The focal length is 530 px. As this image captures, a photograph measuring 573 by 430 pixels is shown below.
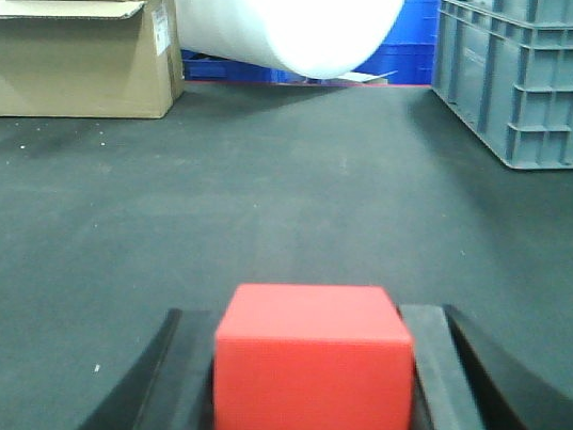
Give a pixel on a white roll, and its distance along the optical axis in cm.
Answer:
(293, 14), 115.0 cm

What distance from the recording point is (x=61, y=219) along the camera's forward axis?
0.76 m

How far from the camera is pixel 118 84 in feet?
3.73

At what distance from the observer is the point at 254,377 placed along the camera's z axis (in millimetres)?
87

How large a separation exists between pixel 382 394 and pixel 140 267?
0.58m

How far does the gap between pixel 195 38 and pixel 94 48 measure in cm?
30.6

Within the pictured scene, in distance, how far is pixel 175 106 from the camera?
125.7cm

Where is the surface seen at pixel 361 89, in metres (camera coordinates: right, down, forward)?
(0.191, -0.323, 1.343)

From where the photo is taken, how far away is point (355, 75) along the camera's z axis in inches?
61.09

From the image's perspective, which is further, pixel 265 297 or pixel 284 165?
pixel 284 165

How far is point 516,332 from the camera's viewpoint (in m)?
0.51

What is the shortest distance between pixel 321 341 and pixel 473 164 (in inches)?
34.36

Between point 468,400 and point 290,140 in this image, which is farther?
point 290,140

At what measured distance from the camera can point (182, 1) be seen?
126.9 centimetres

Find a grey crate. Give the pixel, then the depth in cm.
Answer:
(544, 68), 78.2 cm

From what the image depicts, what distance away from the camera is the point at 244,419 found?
8.9 cm

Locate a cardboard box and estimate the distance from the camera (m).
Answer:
(63, 61), 1.122 m

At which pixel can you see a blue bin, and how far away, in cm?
(404, 30), 156.7 cm

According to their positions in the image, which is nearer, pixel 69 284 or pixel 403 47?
pixel 69 284

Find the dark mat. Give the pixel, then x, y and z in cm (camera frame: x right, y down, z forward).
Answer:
(305,195), at (2.9, -2.9, 80.3)

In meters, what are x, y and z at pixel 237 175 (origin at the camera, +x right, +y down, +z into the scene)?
(-0.082, -0.066, 0.880)

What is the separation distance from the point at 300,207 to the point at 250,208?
7.3 centimetres
